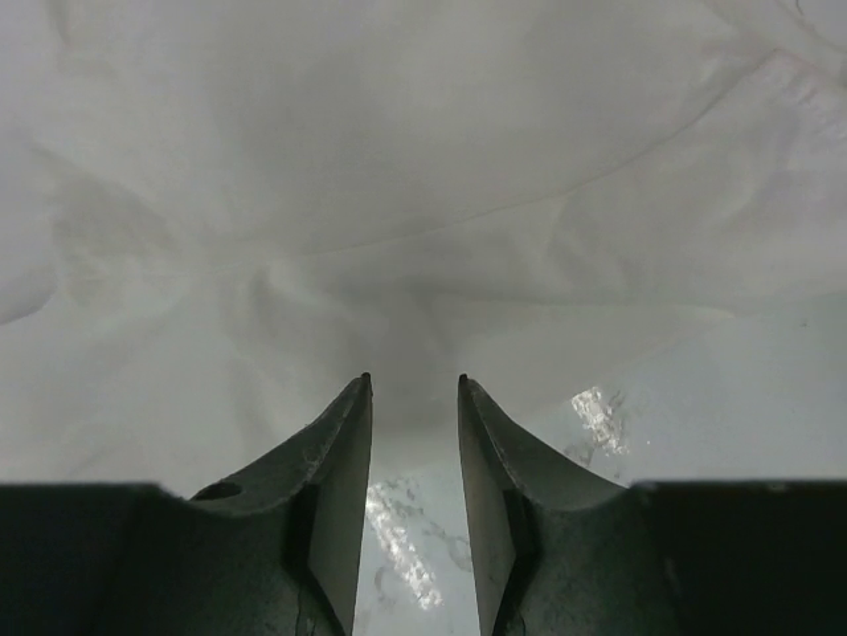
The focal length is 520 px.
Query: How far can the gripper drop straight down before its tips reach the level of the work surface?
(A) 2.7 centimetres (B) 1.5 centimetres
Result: (A)
